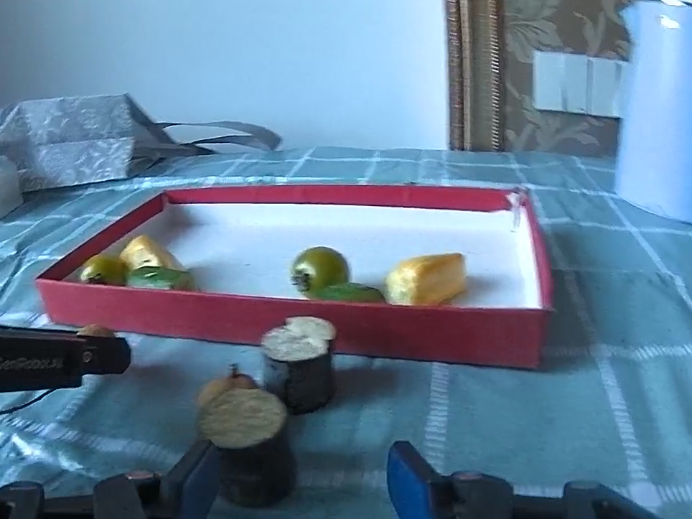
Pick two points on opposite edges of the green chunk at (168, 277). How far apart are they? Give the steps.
True span ~ 4.1 cm
Opposite edges: (127, 276), (193, 279)
Span in pixels = sqrt((193 - 127)**2 + (279 - 276)**2) = 66 px
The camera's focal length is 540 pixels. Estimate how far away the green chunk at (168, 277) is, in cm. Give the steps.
Distance = focal length * true span / span in pixels = 540 * 4.1 / 66 = 33.5 cm
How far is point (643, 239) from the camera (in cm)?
39.1
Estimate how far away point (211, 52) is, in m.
0.809
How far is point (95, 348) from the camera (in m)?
0.217
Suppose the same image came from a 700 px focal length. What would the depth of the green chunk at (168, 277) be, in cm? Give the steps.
Distance = focal length * true span / span in pixels = 700 * 4.1 / 66 = 43.5 cm
